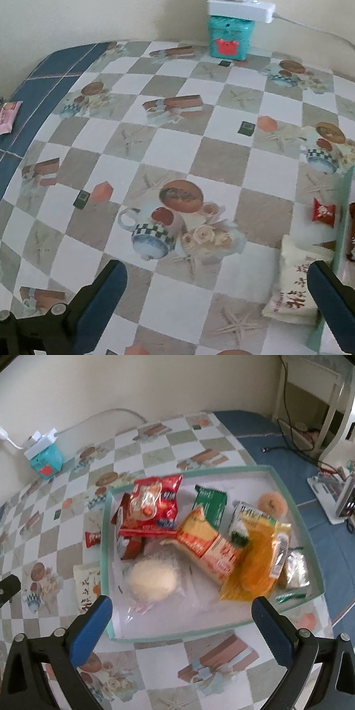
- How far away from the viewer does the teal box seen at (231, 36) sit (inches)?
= 13.1
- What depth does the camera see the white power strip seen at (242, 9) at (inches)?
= 11.3
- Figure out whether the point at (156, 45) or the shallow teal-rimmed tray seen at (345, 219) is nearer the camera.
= shallow teal-rimmed tray seen at (345, 219)
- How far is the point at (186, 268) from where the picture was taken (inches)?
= 8.6
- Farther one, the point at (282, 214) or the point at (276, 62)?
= point at (276, 62)
